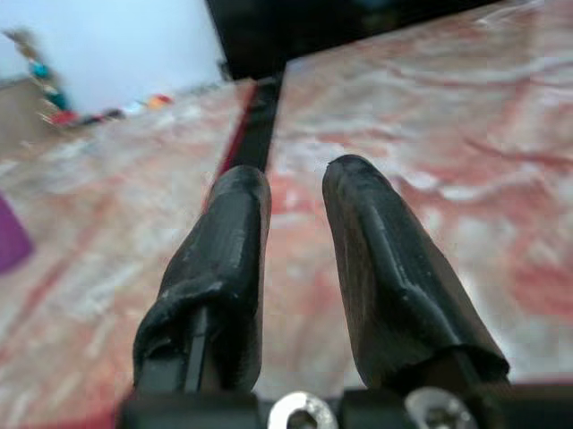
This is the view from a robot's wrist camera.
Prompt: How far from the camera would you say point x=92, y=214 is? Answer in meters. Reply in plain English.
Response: The distance between the lens and point x=92, y=214 is 0.462 meters.

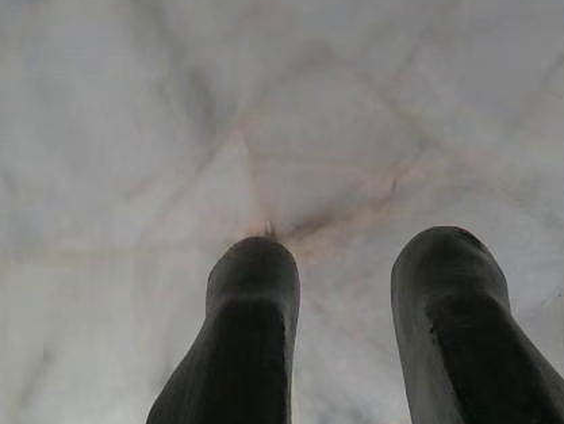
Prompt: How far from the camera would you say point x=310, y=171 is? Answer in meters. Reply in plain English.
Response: The distance between the lens and point x=310, y=171 is 0.631 meters.

